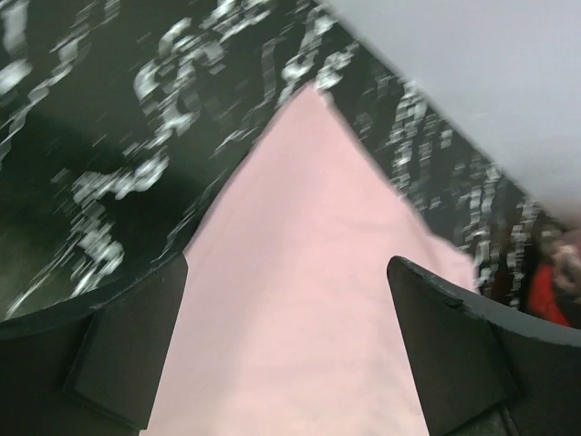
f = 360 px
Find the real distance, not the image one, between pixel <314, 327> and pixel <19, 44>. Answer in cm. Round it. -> 33 centimetres or so.
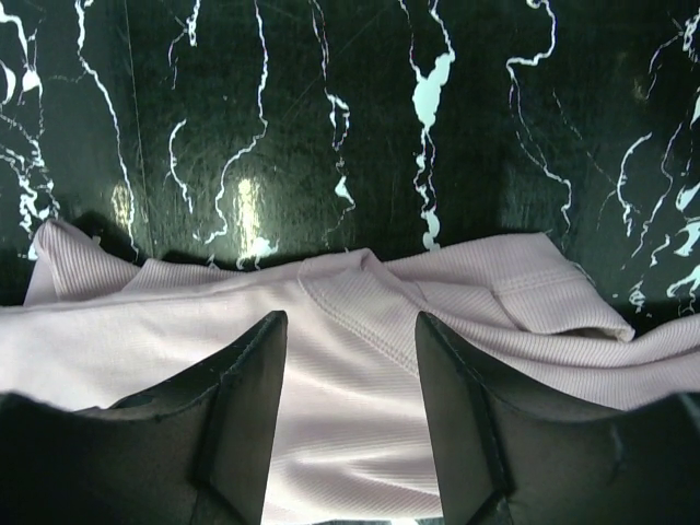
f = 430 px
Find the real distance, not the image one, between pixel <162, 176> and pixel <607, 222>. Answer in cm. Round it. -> 19 centimetres or so.
